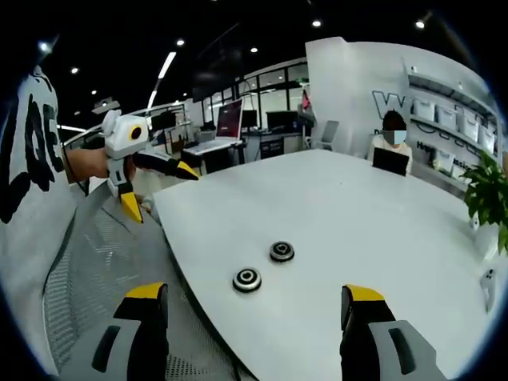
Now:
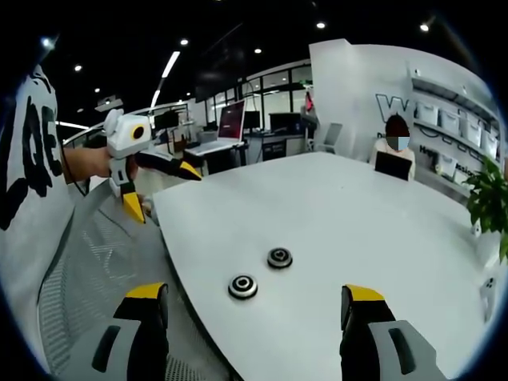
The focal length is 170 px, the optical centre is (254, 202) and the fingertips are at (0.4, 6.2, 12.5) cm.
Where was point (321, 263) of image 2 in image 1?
[322, 256]
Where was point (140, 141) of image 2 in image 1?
[138, 141]
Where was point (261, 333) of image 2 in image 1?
[266, 325]
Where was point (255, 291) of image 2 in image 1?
[259, 284]
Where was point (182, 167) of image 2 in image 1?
[180, 167]
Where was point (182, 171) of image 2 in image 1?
[179, 171]
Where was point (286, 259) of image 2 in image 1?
[288, 253]
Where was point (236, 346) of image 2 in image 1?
[242, 339]
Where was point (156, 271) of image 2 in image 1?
[158, 269]
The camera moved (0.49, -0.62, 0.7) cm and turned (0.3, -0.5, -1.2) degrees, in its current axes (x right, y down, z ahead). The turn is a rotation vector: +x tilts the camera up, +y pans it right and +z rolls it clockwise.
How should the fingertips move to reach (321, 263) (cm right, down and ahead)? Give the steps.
In image 1: (322, 256)
Lens distortion: small
Corrected for the turn = (322, 256) rotated by (-0.3, 0.5, 1.2) degrees = (323, 259)
Disparity in y = 259 − 263 = -4 px, too small to triangulate
Depth by eye ≈ 27.8 cm
Right of the camera ≈ 12.0 cm
Down from the camera ≈ 11.1 cm
Offset = (right, down, depth) − fingertips = (12.0, 11.1, 27.8) − (0.4, 6.2, 12.5) = (11.6, 4.9, 15.3) cm
Between the fingers? no
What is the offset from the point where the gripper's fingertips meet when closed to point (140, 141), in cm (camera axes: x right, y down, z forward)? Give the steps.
In image 1: (138, 141)
Lens distortion: too large to triangulate
Depth by eye ≈ 22.0 cm
Right of the camera ≈ -18.9 cm
Down from the camera ≈ -10.1 cm
Offset = (right, down, depth) − fingertips = (-18.9, -10.1, 22.0) − (0.4, 6.2, 12.5) = (-19.3, -16.3, 9.5) cm
Between the fingers? no
